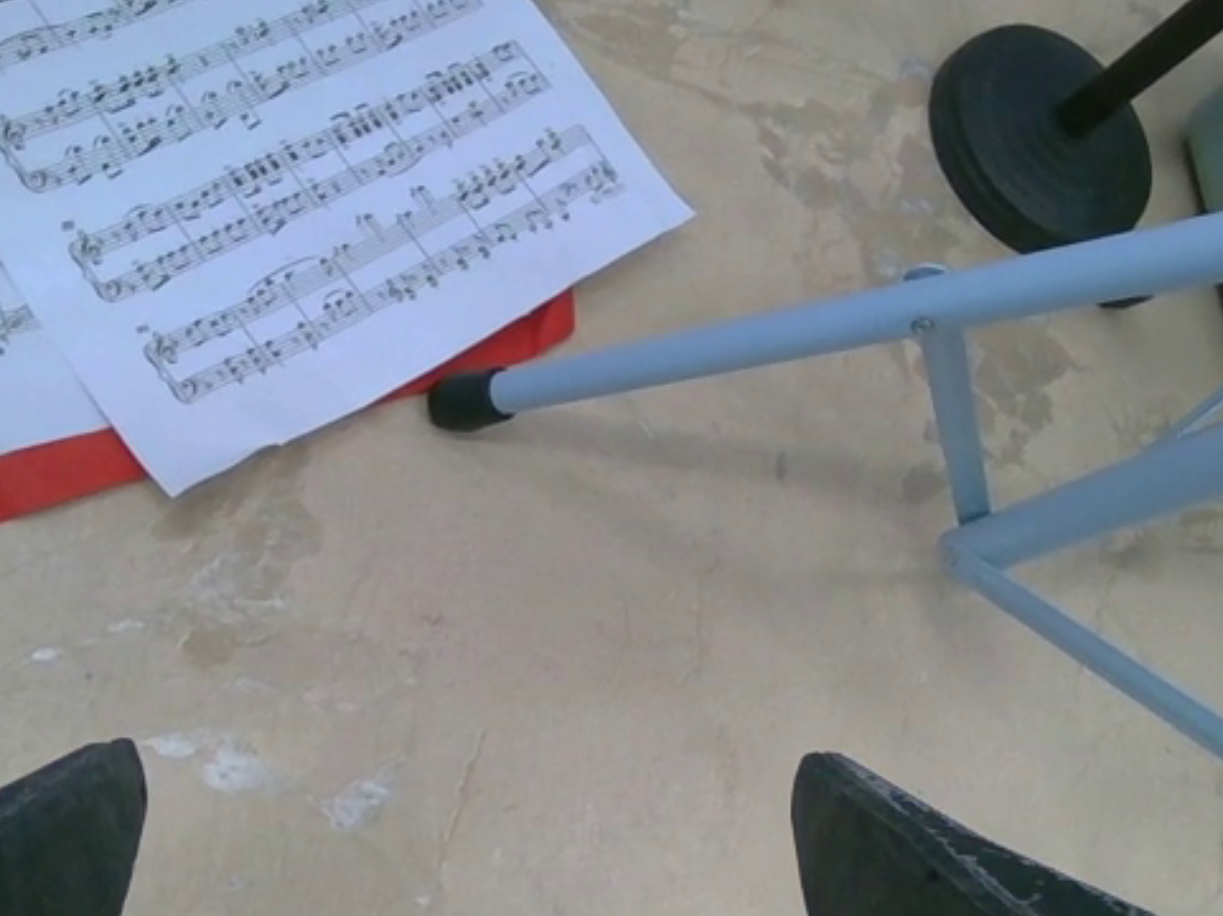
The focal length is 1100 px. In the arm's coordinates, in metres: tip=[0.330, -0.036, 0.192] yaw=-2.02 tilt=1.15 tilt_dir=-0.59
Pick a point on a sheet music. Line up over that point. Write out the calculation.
Sheet music: at (293, 169)
Going straight down, the gripper lands at: (294, 845)
Gap right in the picture ≈ -0.016 m
Gap up in the picture ≈ 0.212 m
Picture right, in the arm's axes = (cos(yaw), sin(yaw)) = (cos(-2.02), sin(-2.02)) = (-0.434, -0.901)
Picture up, in the arm's axes = (-sin(yaw), cos(yaw)) = (0.901, -0.434)
Move = gap right * picture right + gap up * picture up = -0.016 * (-0.434, -0.901) + 0.212 * (0.901, -0.434) = (0.198, -0.078) m
New position = tip + move = (0.330, -0.036) + (0.198, -0.078) = (0.528, -0.114) m
Length of the move = sqrt(0.198^2 + (-0.078)^2) = 0.213 m
Already lined up (within 0.02 m)? 0.213 >= 0.02, so no
